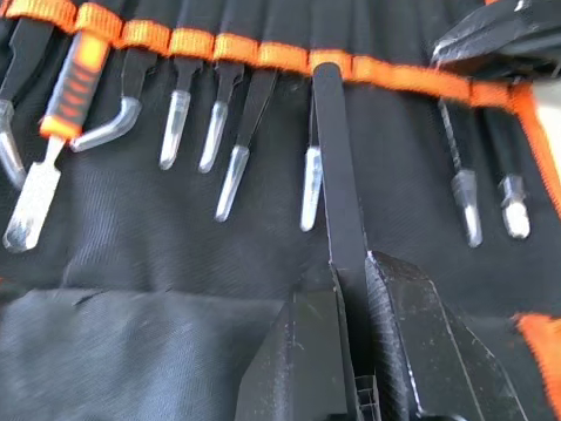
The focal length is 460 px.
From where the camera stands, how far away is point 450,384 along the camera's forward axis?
5.8 centimetres

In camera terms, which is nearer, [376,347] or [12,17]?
[376,347]

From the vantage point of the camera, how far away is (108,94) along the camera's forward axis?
0.465 feet

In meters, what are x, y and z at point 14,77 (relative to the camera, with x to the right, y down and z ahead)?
(-0.073, -0.036, 0.132)

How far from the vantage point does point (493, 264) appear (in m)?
0.137

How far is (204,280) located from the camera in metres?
0.116

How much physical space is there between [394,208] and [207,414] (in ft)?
0.261

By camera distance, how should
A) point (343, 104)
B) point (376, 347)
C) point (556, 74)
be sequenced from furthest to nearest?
point (556, 74) > point (343, 104) > point (376, 347)

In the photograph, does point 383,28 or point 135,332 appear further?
point 383,28

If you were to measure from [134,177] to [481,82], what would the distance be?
0.415ft

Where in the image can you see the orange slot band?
(374, 70)

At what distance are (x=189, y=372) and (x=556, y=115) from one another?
0.544 feet

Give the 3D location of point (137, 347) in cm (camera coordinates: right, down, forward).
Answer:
(-3.1, 3.0, 10.2)

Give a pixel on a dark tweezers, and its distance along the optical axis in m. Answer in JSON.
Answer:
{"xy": [338, 169], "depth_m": 0.117}

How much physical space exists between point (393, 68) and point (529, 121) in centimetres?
5.5

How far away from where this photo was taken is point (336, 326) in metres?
0.069

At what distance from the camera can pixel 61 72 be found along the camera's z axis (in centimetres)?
13.9

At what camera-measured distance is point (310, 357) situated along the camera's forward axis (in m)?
0.064

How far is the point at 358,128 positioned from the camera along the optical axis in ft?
0.497
